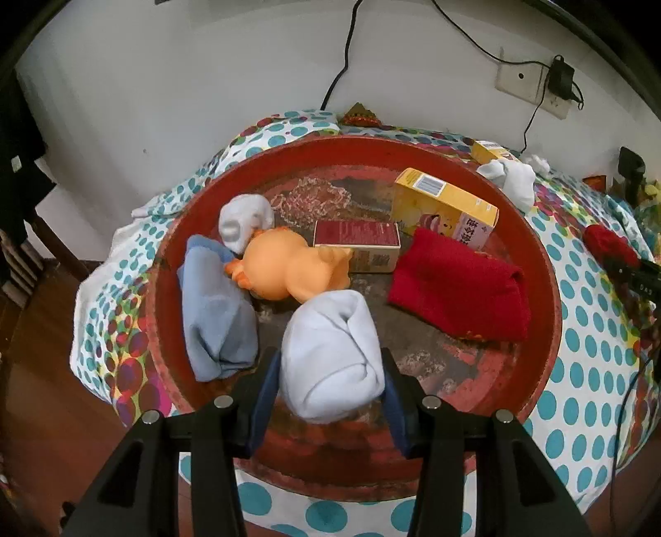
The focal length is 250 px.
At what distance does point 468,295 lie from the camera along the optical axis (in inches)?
5.68

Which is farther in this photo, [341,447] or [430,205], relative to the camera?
[430,205]

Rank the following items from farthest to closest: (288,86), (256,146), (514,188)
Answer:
1. (288,86)
2. (256,146)
3. (514,188)

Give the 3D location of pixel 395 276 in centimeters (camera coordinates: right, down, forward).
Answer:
(5.1, -0.6, 18.4)

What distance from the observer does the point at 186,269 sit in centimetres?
14.8

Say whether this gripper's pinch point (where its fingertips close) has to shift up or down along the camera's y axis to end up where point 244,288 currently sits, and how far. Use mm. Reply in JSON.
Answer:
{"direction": "up", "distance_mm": 32}

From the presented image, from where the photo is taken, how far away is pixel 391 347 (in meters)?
0.16

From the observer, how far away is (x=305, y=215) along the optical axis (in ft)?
0.79

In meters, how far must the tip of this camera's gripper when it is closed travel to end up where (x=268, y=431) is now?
0.07

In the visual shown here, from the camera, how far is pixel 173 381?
0.12 m

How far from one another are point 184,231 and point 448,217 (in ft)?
0.73

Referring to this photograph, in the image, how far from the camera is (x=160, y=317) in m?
0.14

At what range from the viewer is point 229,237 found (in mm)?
189

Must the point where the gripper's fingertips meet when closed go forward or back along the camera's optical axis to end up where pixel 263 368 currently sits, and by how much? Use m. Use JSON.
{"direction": "back", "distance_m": 0.031}

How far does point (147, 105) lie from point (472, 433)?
0.68 meters

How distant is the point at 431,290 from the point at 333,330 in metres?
0.09

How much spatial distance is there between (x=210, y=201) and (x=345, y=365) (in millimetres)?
209

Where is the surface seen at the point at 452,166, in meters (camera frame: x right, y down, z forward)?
(0.139, -0.130, 0.232)

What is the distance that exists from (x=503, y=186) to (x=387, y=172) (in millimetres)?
145

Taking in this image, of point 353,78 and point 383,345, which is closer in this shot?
point 383,345

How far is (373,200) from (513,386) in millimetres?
213

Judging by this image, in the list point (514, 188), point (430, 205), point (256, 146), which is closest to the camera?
point (430, 205)

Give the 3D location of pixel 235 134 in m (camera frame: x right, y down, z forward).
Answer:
(-0.182, -0.301, 0.418)

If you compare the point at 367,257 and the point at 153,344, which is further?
the point at 367,257

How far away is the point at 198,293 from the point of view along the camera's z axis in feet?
0.44

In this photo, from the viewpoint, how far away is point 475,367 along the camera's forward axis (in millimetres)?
150

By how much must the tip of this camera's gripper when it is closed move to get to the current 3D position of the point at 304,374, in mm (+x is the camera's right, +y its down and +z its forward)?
(-8, 0, -36)
